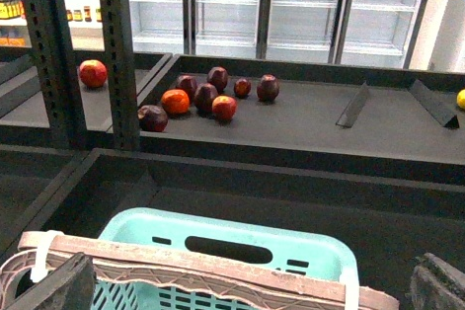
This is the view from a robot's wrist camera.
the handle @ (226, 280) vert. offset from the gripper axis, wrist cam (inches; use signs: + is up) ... -4.4
